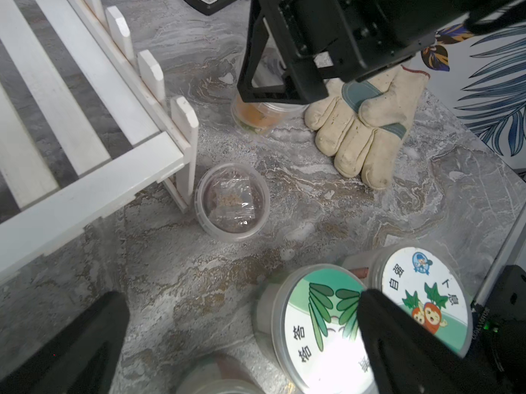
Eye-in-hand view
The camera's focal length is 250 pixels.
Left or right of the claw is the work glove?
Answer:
right
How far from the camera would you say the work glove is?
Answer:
0.359 metres
